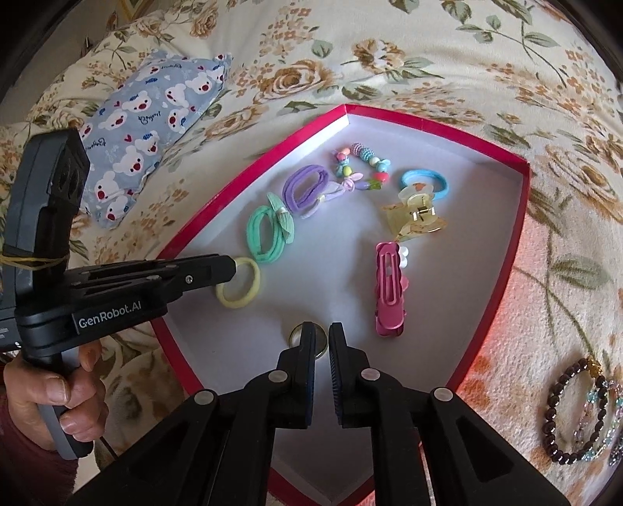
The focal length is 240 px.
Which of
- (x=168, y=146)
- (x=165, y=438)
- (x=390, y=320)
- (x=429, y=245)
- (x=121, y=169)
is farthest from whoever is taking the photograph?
(x=168, y=146)

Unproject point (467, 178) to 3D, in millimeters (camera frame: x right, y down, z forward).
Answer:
(131, -76, 168)

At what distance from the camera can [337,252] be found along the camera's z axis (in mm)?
164

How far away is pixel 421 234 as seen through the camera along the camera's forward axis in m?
0.152

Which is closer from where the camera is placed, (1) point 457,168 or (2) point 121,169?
(1) point 457,168

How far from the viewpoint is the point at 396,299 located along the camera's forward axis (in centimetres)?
12.4

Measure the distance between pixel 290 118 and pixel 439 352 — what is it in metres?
0.370

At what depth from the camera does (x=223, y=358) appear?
14.3 cm

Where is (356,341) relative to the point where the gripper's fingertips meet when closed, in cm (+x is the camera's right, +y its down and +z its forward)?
(2.2, 0.6, 0.0)

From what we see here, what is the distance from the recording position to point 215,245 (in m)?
0.198

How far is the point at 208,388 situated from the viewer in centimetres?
13.4

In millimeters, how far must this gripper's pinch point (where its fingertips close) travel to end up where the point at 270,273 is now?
61

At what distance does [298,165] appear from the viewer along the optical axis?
22.7cm

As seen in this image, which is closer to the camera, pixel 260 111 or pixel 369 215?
pixel 369 215

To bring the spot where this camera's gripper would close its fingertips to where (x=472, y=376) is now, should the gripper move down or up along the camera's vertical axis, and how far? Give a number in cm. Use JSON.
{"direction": "down", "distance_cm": 2.3}

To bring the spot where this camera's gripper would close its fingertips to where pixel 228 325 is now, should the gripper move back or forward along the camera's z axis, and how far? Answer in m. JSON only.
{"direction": "forward", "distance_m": 0.026}

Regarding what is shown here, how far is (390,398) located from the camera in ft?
0.209

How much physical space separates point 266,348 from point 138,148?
1.757 feet

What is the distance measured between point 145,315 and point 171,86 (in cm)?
63.1

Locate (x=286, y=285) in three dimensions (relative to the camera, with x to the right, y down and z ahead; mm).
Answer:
(-20, 12, 161)

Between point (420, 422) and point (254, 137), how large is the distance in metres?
0.383

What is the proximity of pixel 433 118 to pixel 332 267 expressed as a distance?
256 millimetres

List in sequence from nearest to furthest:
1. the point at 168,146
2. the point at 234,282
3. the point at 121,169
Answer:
the point at 234,282
the point at 121,169
the point at 168,146

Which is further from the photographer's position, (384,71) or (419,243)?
(384,71)

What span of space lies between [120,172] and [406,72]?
1.997 ft

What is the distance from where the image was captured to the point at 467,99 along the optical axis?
0.243m

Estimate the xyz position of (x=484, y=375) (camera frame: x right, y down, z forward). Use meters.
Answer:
(0.091, 0.059, 0.096)
